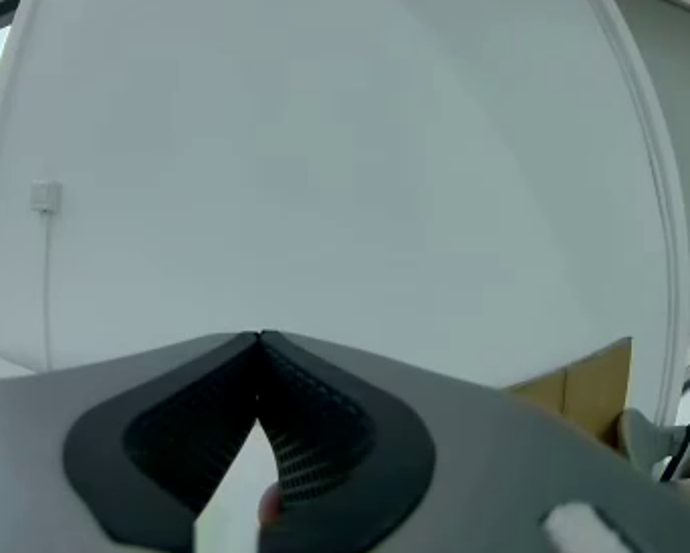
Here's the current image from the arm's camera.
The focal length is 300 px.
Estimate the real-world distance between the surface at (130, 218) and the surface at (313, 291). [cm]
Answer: Roughly 48.2cm.
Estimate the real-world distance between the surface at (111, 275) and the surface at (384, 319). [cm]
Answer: Roughly 66.3cm.
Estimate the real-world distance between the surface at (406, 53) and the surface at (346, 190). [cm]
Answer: Roughly 40.4cm.
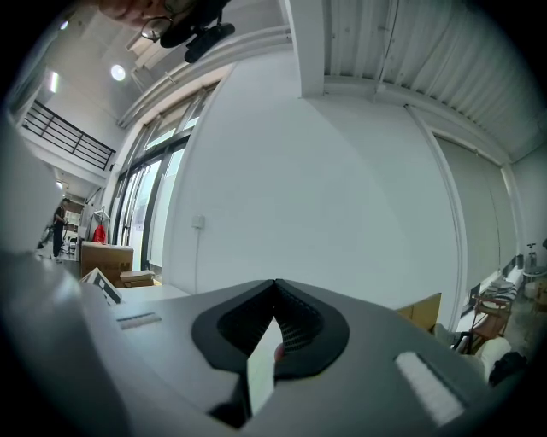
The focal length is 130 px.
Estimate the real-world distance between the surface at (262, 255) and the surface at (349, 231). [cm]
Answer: Roughly 48.9cm.
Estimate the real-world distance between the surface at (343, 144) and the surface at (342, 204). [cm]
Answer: Roughly 42.4cm.
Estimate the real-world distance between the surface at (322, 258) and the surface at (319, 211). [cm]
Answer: Roughly 25.1cm.
